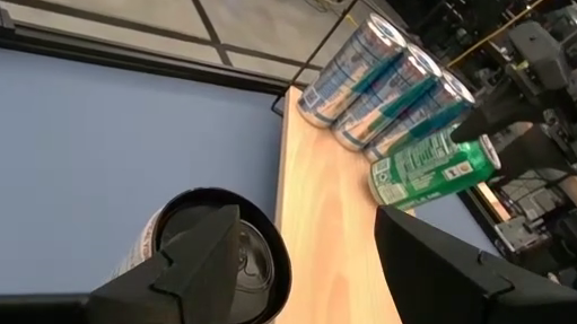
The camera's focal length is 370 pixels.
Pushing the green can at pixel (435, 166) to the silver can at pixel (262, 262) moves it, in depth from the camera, closer
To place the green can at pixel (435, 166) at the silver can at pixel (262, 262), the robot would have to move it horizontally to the left in the image.
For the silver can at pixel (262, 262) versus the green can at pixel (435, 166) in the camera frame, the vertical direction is down.
